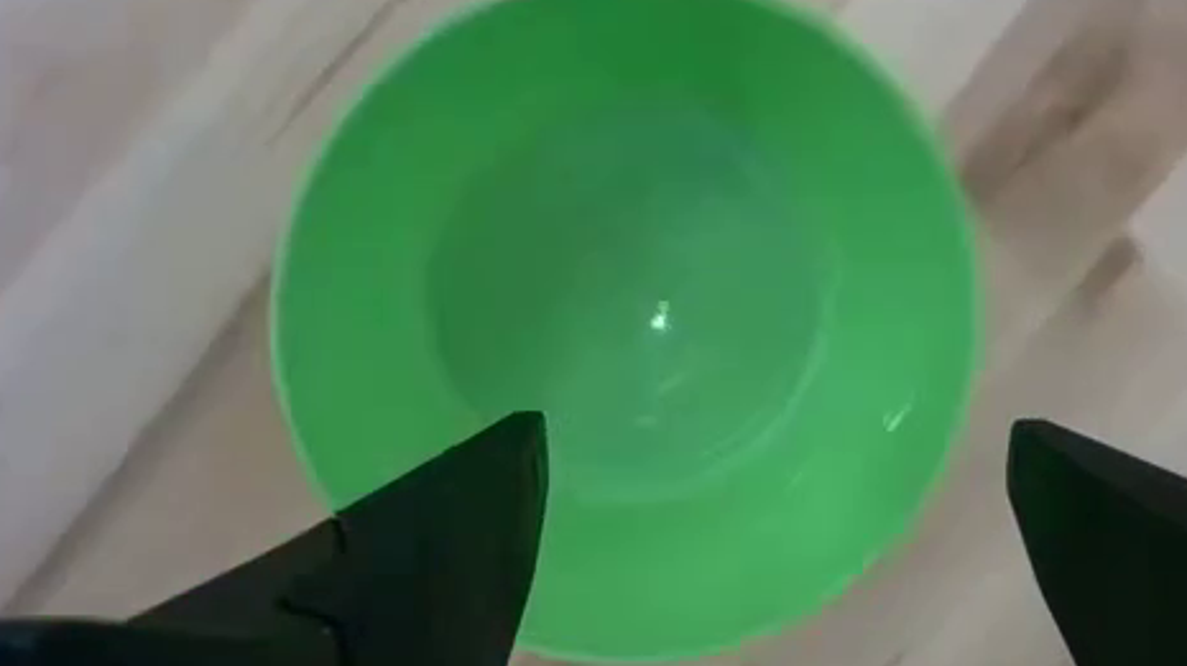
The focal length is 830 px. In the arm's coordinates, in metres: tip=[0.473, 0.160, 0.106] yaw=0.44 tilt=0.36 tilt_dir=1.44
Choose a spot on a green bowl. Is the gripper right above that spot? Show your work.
Green bowl: pixel (629, 238)
Spot straight below the gripper: (683, 377)
Gap right in the image ≈ -0.012 m
Gap up in the image ≈ 0.031 m
Image right, in the arm's axes = (cos(yaw), sin(yaw)) = (cos(0.44), sin(0.44)) = (0.905, 0.426)
Image up, in the arm's axes = (-sin(yaw), cos(yaw)) = (-0.426, 0.905)
Move = gap right × image right + gap up × image up = -0.012 × (0.905, 0.426) + 0.031 × (-0.426, 0.905) = (-0.024, 0.023) m
Target = tip + move = (0.473, 0.160) + (-0.024, 0.023) = (0.449, 0.183) m
Length of the move = √((-0.024)² + 0.023²) = 0.033 m
Lined up (within 0.02 m)? 0.033 ≥ 0.02, so no
